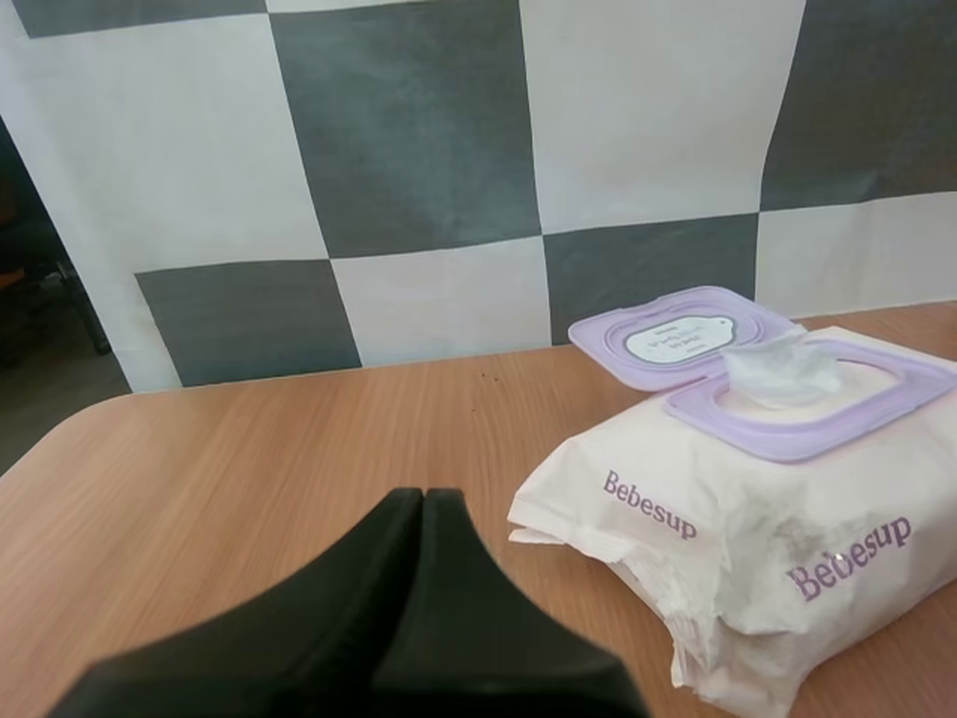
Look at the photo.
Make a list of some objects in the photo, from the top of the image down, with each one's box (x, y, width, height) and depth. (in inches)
black and white checkered sheet: [0, 0, 957, 390], 15.6 in
white wet wipes pack: [508, 392, 449, 326], 7.2 in

